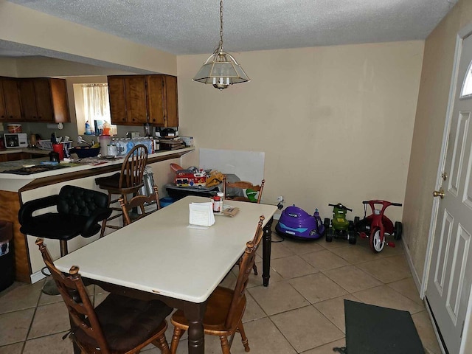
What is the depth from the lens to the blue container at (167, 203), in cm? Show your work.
Opposite edges: (159, 205), (173, 199)
Physical size across the line of sight ≈ 21.8 cm
Apparent size = √((173 − 159)² + (205 − 199)²) = 15 px
Focal length ≈ 300 px
Distance = focal length × physical size ÷ apparent size = 300 × 21.8 ÷ 15 = 436.0 cm
